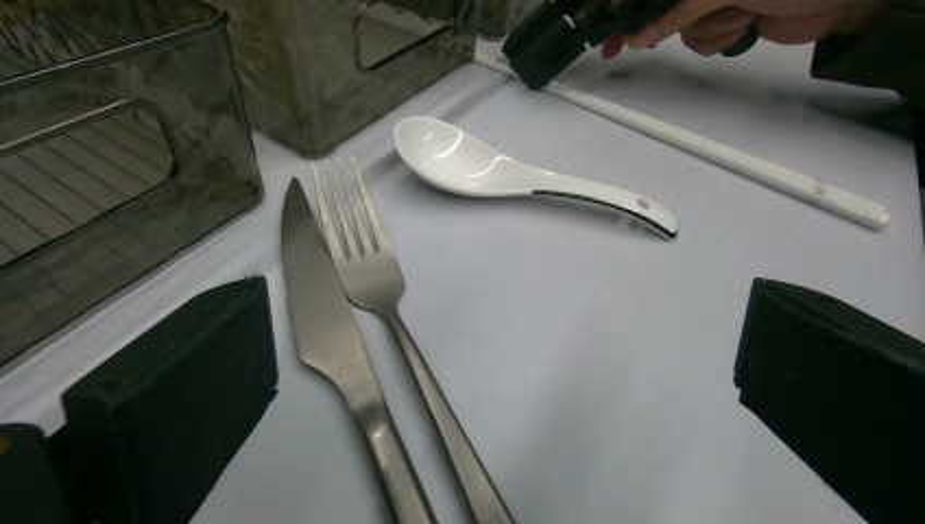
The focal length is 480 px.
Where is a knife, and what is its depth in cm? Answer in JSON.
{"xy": [328, 343], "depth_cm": 16.1}
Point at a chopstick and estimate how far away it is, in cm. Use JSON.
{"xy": [801, 186], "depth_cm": 24.8}
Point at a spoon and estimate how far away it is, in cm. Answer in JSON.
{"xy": [454, 160], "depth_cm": 22.4}
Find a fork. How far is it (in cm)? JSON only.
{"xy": [365, 256], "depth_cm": 19.0}
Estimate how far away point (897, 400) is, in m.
0.060
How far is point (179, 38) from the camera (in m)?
0.147
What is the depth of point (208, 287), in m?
0.175
